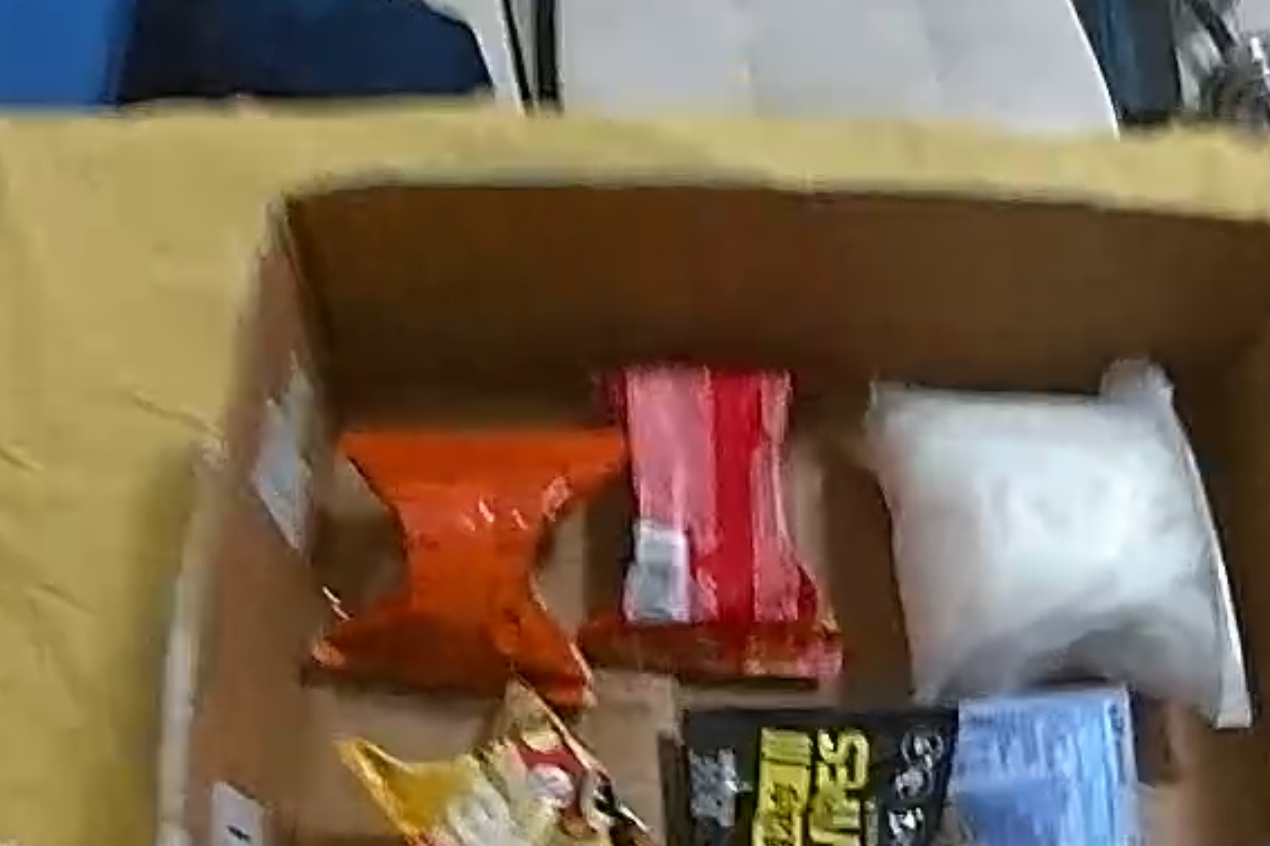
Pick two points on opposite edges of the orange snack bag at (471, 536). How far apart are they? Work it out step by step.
True size ≈ 7.8 cm
Opposite edges: (455, 689), (483, 429)
Apparent size = √((483 − 455)² + (689 − 429)²) = 262 px
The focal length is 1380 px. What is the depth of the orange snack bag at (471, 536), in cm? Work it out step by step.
Distance = focal length × true size ÷ apparent size = 1380 × 7.8 ÷ 262 = 41.1 cm
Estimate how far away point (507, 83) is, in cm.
94.8
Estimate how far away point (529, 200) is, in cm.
38.5
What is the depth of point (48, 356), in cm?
47.2
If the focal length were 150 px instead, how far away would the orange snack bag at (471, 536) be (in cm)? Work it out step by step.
Distance = focal length × true size ÷ apparent size = 150 × 7.8 ÷ 262 = 4.5 cm
